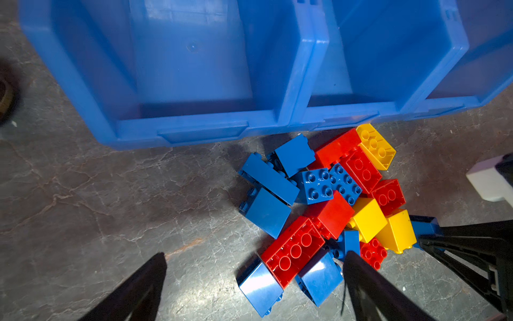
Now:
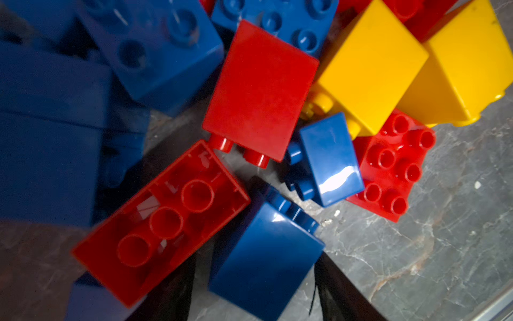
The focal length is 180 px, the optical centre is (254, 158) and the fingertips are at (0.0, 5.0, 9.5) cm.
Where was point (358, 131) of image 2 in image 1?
[361, 239]
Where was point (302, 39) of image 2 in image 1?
[349, 199]
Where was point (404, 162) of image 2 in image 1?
[374, 259]
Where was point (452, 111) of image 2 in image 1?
[393, 245]
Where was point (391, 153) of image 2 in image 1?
[370, 253]
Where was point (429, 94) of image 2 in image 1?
[386, 236]
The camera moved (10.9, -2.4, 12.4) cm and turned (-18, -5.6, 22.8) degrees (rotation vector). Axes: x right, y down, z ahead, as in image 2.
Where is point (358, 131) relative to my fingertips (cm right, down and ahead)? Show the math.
Same point in image 1: (361, 239)
Lens distortion: small, but non-square pixels can throw off triangulation
Depth by eye ≈ 7.6 cm
Right of the camera = (x - centre x) · depth / focal length = (358 - 254) · 7.6 / 180 = 4.4 cm
Down from the camera = (y - centre y) · depth / focal length = (131 - 158) · 7.6 / 180 = -1.1 cm
Offset = (right, down, depth) - fingertips = (4.4, -1.1, 7.6) - (0.0, 5.0, 9.5) = (4.4, -6.1, -1.9) cm
Between the fingers? no
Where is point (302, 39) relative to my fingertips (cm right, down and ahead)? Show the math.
Same point in image 1: (349, 199)
Lens distortion: small
Without the rotation = (349, 199) rotated by (18, 5.6, -22.8) degrees = (372, 97)
Parallax in x = 372 - 302 = 70 px
Pixels from centre = 372 - 254 = 118 px
Depth = (focal length · move right - pixels from centre · move ahead) / parallax = (180 · 10.9 - 118 · 12.4) / 70 = (1962 - 1463.2) / 70 = 498.8 / 70 = 7.1 cm
Right of the camera ≈ 1.9 cm
Down from the camera ≈ -4.4 cm
Offset = (right, down, depth) - fingertips = (1.9, -4.4, 7.1) - (0.0, 5.0, 9.5) = (1.9, -9.4, -2.4) cm
Between the fingers? no
